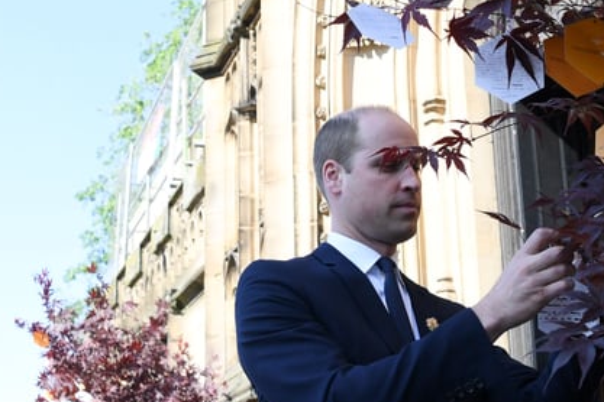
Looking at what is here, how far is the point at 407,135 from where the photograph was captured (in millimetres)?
2346

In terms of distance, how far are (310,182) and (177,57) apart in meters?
8.80

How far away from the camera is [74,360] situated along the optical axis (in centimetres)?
914

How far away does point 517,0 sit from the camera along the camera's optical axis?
1796 millimetres

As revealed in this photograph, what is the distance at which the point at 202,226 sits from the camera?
44.4 ft

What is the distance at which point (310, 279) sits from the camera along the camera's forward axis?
7.35 feet

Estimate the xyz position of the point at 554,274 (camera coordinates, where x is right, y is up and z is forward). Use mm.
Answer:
(389, -113, 1758)

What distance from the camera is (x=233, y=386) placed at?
9.46 m

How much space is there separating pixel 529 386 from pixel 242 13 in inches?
323

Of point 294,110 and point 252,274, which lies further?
point 294,110

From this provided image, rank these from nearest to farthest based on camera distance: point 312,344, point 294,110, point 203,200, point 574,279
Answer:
point 574,279, point 312,344, point 294,110, point 203,200

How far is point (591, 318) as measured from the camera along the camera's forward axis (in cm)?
155

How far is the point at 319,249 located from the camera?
8.01 feet

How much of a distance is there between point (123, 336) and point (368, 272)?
286 inches

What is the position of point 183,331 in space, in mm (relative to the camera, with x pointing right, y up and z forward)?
(-1411, -1582, 14182)

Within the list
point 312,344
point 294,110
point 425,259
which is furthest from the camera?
point 294,110

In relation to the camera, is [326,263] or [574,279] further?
[326,263]

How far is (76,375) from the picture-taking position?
9059 millimetres

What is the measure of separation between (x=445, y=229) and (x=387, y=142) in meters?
4.91

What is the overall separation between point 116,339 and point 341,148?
7.20 m

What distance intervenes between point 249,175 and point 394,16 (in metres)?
8.32

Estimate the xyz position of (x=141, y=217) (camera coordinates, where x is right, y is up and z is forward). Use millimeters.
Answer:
(-2619, -285, 19650)

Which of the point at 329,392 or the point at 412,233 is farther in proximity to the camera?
the point at 412,233
